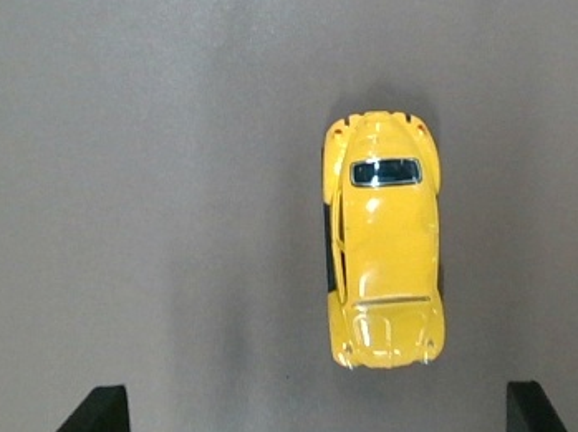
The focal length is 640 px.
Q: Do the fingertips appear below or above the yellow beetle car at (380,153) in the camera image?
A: In the camera image, the fingertips are below the yellow beetle car at (380,153).
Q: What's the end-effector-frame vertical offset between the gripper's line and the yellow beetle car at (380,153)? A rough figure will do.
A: In the gripper's frame, the yellow beetle car sits relative to its pointing line, up or down, at 5 centimeters up.
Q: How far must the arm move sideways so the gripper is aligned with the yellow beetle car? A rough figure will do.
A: With respect to the gripper tips, the lateral displacement of the yellow beetle car is 2 centimeters right.
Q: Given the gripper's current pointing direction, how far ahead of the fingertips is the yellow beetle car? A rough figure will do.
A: The gripper's remaining advance to be level with the yellow beetle car is 10 centimeters.
